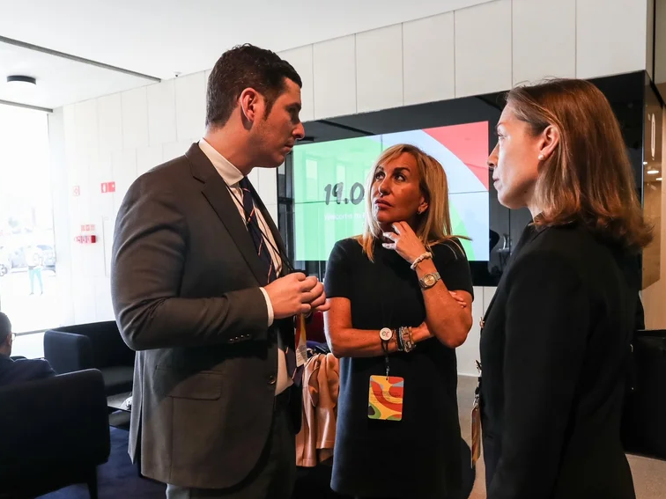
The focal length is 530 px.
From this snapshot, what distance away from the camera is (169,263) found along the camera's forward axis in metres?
1.12

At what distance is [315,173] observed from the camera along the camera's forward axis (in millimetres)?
5500

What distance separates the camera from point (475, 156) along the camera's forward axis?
4532mm

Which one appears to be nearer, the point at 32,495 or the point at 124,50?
the point at 32,495

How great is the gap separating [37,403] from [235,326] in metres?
1.71

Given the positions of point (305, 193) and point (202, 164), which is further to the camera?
point (305, 193)

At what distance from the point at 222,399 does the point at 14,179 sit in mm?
7586

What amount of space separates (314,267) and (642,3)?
3.64 metres

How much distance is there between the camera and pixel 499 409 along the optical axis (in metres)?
0.98

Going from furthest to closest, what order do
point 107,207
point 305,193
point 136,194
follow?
point 107,207 → point 305,193 → point 136,194

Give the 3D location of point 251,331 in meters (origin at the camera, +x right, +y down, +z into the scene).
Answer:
(-0.18, 0.18, 1.15)

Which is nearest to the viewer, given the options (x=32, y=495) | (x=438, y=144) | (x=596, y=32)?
(x=32, y=495)

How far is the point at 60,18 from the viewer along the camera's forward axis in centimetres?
463

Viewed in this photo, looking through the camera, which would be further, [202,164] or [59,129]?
[59,129]

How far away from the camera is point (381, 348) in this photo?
1.59 m

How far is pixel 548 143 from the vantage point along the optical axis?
3.26 ft

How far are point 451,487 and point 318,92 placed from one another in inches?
177

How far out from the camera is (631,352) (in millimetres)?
1045

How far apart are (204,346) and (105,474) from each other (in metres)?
2.60

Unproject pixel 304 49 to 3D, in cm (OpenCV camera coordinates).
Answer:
(-30, -209, 550)

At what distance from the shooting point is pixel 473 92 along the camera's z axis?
4517 millimetres

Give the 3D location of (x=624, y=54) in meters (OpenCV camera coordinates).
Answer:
(2.17, -1.46, 3.86)

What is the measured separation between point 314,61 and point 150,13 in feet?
5.34
